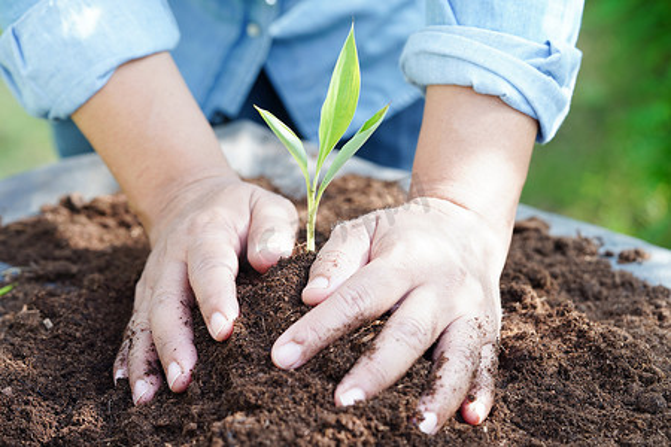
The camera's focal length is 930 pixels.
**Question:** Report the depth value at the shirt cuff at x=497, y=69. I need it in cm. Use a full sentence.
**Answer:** Relative to the camera, the shirt cuff at x=497, y=69 sits at a depth of 71.4 cm.

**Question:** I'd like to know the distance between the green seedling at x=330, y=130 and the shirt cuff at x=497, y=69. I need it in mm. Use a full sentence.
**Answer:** The 3D distance between the green seedling at x=330, y=130 and the shirt cuff at x=497, y=69 comes to 151 mm.

